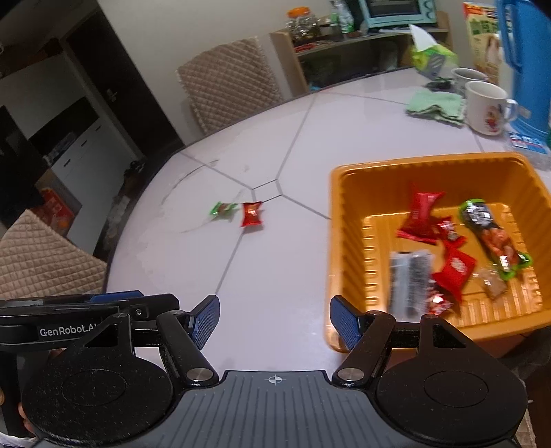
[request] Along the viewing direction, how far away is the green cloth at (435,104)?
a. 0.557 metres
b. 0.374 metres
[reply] b
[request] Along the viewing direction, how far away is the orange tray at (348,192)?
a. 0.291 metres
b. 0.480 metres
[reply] a
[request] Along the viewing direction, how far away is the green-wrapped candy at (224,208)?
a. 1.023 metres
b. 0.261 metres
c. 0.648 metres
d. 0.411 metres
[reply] d
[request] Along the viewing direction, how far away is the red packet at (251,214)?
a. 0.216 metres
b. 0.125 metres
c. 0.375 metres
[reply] c
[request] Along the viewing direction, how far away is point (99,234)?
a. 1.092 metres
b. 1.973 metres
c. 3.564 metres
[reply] b
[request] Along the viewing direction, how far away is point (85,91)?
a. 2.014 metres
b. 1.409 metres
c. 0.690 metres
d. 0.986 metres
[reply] a
